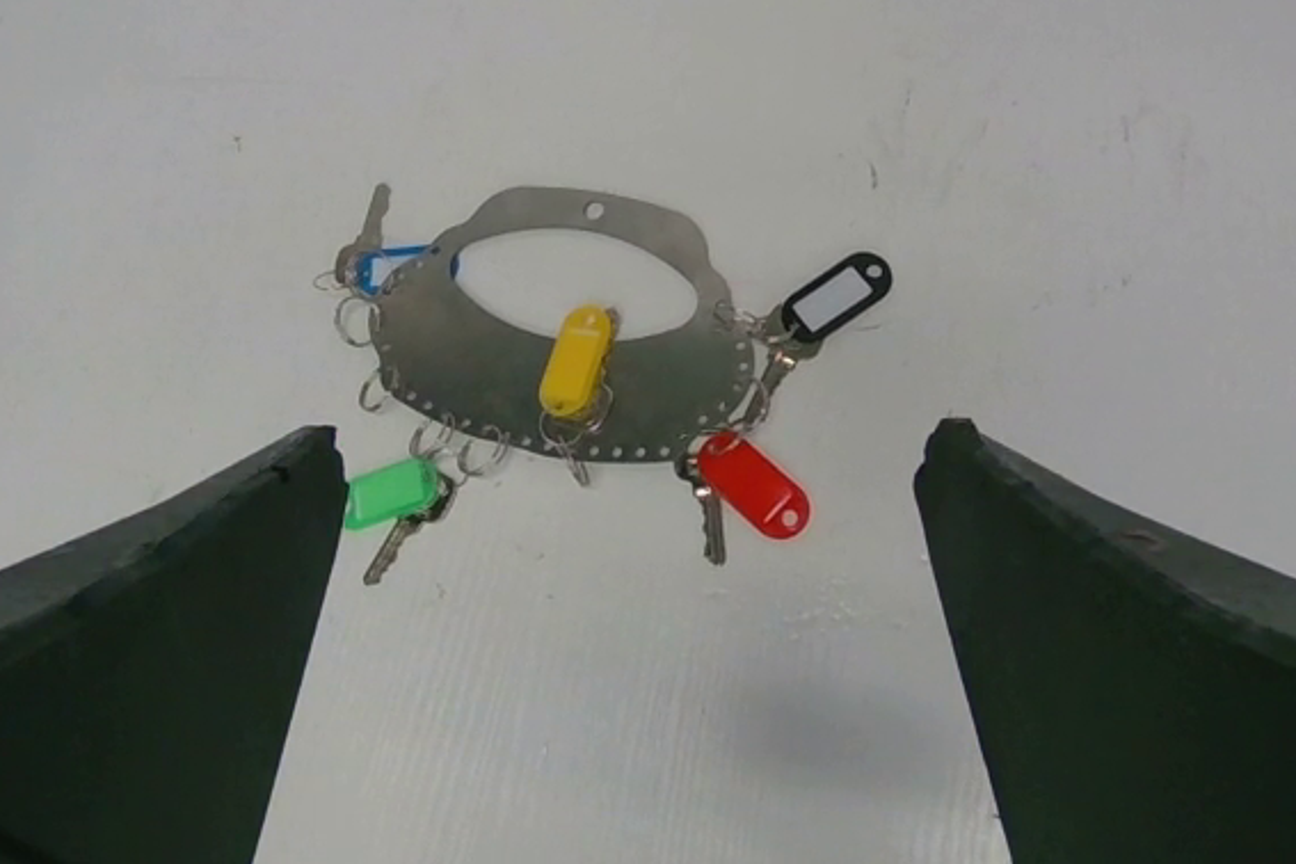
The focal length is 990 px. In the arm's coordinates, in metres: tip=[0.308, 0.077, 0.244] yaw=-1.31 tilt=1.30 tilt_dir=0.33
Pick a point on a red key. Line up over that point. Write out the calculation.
Red key: at (741, 476)
Going straight down, the gripper lands at: (794, 628)
Offset right in the image ≈ -0.016 m
Offset up in the image ≈ 0.056 m
Image right, in the arm's axes = (cos(yaw), sin(yaw)) = (cos(-1.31), sin(-1.31)) = (0.258, -0.966)
Image up, in the arm's axes = (-sin(yaw), cos(yaw)) = (0.966, 0.258)
Move = offset right × image right + offset up × image up = -0.016 × (0.258, -0.966) + 0.056 × (0.966, 0.258) = (0.050, 0.030) m
New position = tip + move = (0.308, 0.077) + (0.050, 0.030) = (0.358, 0.107) m
Length of the move = √(0.050² + 0.030²) = 0.058 m
Already lined up (within 0.02 m)? 0.058 ≥ 0.02, so no
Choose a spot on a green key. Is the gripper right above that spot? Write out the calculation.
Green key: at (392, 490)
Going straight down, the gripper lands at: (794, 628)
Offset right in the image ≈ -0.162 m
Offset up in the image ≈ 0.059 m
Image right, in the arm's axes = (cos(yaw), sin(yaw)) = (cos(-1.31), sin(-1.31)) = (0.258, -0.966)
Image up, in the arm's axes = (-sin(yaw), cos(yaw)) = (0.966, 0.258)
Move = offset right × image right + offset up × image up = -0.162 × (0.258, -0.966) + 0.059 × (0.966, 0.258) = (0.015, 0.172) m
New position = tip + move = (0.308, 0.077) + (0.015, 0.172) = (0.323, 0.249) m
Length of the move = √(0.015² + 0.172²) = 0.173 m
Lined up (within 0.02 m)? 0.173 ≥ 0.02, so no
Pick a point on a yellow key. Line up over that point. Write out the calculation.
Yellow key: at (574, 373)
Going straight down, the gripper lands at: (794, 628)
Offset right in the image ≈ -0.082 m
Offset up in the image ≈ 0.103 m
Image right, in the arm's axes = (cos(yaw), sin(yaw)) = (cos(-1.31), sin(-1.31)) = (0.258, -0.966)
Image up, in the arm's axes = (-sin(yaw), cos(yaw)) = (0.966, 0.258)
Move = offset right × image right + offset up × image up = -0.082 × (0.258, -0.966) + 0.103 × (0.966, 0.258) = (0.078, 0.106) m
New position = tip + move = (0.308, 0.077) + (0.078, 0.106) = (0.386, 0.183) m
Length of the move = √(0.078² + 0.106²) = 0.132 m
Already lined up (within 0.02 m)? 0.132 ≥ 0.02, so no
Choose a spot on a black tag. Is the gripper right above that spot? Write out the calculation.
Black tag: at (856, 282)
Going straight down, the gripper lands at: (794, 628)
Offset right in the image ≈ 0.033 m
Offset up in the image ≈ 0.133 m
Image right, in the arm's axes = (cos(yaw), sin(yaw)) = (cos(-1.31), sin(-1.31)) = (0.258, -0.966)
Image up, in the arm's axes = (-sin(yaw), cos(yaw)) = (0.966, 0.258)
Move = offset right × image right + offset up × image up = 0.033 × (0.258, -0.966) + 0.133 × (0.966, 0.258) = (0.137, 0.002) m
New position = tip + move = (0.308, 0.077) + (0.137, 0.002) = (0.445, 0.079) m
Length of the move = √(0.137² + 0.002²) = 0.137 m
Lined up (within 0.02 m)? 0.137 ≥ 0.02, so no
